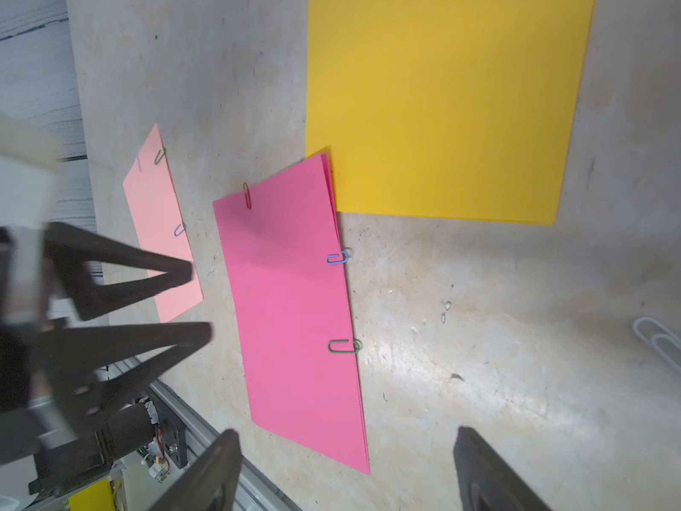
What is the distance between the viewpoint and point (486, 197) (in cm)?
13.1

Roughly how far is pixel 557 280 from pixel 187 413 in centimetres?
45.1

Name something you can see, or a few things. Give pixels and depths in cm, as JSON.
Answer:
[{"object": "worktop", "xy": [498, 354], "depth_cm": 13.3}]

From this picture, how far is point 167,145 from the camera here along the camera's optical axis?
1.101 feet

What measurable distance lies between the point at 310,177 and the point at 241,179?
85 mm

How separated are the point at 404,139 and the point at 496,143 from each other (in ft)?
0.149

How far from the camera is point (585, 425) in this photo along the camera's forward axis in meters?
0.114

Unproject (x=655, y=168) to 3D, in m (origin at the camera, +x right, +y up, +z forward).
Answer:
(0.109, 0.028, 0.097)

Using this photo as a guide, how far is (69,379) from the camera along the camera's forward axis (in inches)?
4.96

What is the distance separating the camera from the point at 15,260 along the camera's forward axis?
0.139 metres

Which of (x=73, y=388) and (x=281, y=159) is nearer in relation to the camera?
(x=73, y=388)

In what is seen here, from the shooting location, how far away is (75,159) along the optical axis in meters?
0.553

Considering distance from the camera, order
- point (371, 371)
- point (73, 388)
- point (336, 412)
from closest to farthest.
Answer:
point (73, 388)
point (371, 371)
point (336, 412)

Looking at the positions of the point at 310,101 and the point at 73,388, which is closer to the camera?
the point at 73,388

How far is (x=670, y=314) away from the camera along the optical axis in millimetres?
96

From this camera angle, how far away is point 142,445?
1.394ft

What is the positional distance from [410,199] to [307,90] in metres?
0.101

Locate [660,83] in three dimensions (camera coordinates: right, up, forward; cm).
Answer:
(10.7, 5.3, 9.5)
